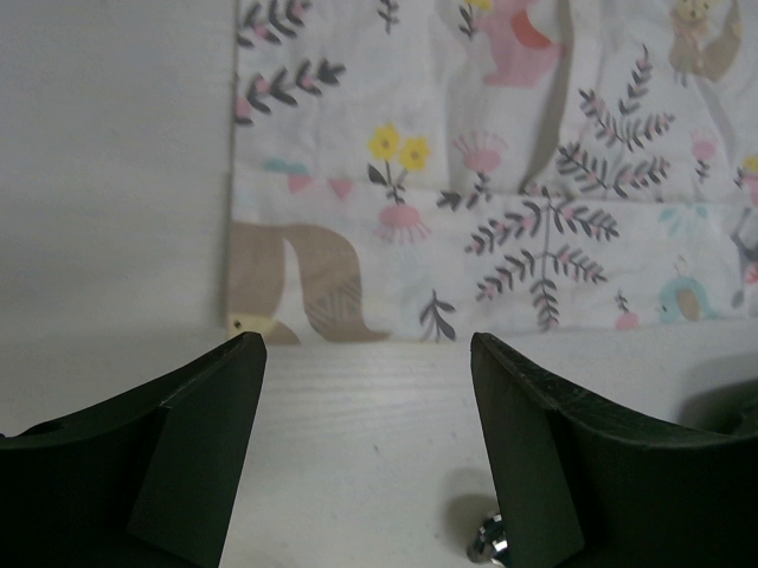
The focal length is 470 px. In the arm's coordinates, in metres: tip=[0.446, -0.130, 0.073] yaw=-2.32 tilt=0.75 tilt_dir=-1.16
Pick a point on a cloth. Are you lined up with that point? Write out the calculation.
Cloth: at (462, 168)
Spot straight below the gripper: (323, 303)
Error right in the picture ≈ 0.065 m
Error up in the picture ≈ 0.056 m
Picture right, in the arm's axes = (cos(yaw), sin(yaw)) = (cos(-2.32), sin(-2.32)) = (-0.681, -0.732)
Picture up, in the arm's axes = (-sin(yaw), cos(yaw)) = (0.732, -0.681)
Move = error right × picture right + error up × picture up = 0.065 × (-0.681, -0.732) + 0.056 × (0.732, -0.681) = (-0.003, -0.086) m
Goal = tip + move = (0.446, -0.130) + (-0.003, -0.086) = (0.443, -0.216) m
Distance to move = √((-0.003)² + (-0.086)²) = 0.086 m
Lined up (within 0.02 m)? 0.086 ≥ 0.02, so no
